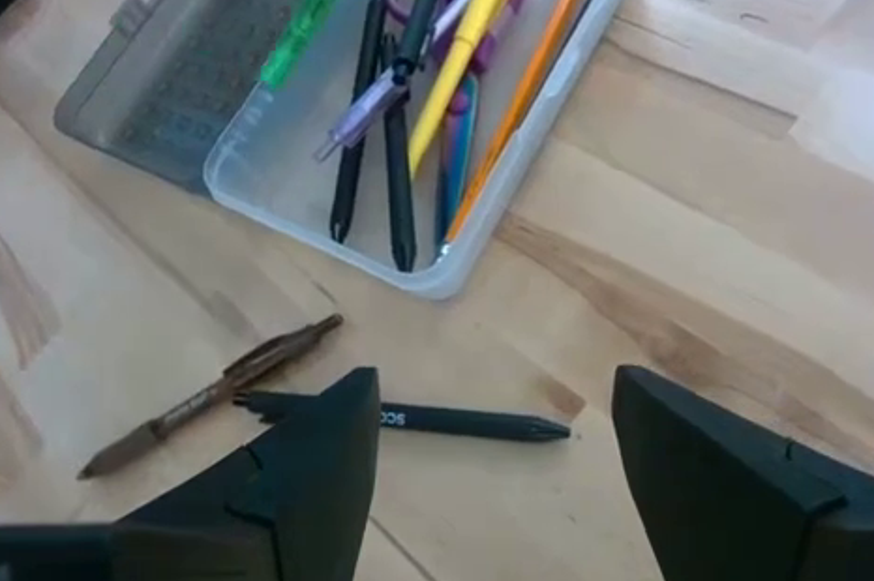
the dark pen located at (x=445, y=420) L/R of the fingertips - Left
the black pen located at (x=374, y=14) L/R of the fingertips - Left
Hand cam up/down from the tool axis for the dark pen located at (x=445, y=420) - Down
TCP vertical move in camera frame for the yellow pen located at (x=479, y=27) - Up
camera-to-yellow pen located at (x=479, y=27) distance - 28 centimeters
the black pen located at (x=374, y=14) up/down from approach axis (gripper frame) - Up 8 centimeters
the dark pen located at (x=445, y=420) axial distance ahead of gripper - 11 centimeters
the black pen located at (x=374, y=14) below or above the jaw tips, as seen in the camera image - Above
